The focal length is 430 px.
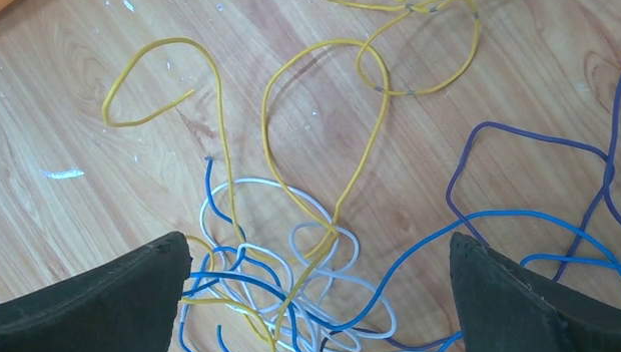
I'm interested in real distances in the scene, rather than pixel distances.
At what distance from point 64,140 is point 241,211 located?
119 millimetres

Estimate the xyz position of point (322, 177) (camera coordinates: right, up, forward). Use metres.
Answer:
(0.006, -0.001, 0.203)

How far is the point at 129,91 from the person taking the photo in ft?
0.77

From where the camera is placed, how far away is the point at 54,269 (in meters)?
0.27

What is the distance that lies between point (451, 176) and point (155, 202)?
0.513 ft

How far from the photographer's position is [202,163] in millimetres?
225

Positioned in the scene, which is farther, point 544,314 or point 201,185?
point 201,185

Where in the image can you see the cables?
(294, 288)

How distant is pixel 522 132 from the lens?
0.499 feet

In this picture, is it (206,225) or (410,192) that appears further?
(206,225)

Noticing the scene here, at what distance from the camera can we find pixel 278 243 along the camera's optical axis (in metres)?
0.22

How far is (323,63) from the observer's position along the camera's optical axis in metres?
0.20

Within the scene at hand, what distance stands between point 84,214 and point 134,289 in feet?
0.56

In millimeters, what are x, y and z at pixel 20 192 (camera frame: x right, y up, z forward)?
(-181, -10, 275)

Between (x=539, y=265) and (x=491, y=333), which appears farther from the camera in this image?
(x=539, y=265)

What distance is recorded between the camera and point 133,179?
0.795 ft

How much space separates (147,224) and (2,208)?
0.11 meters

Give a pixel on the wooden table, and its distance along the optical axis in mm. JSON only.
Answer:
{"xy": [61, 206], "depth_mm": 264}

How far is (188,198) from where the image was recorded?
23.1cm
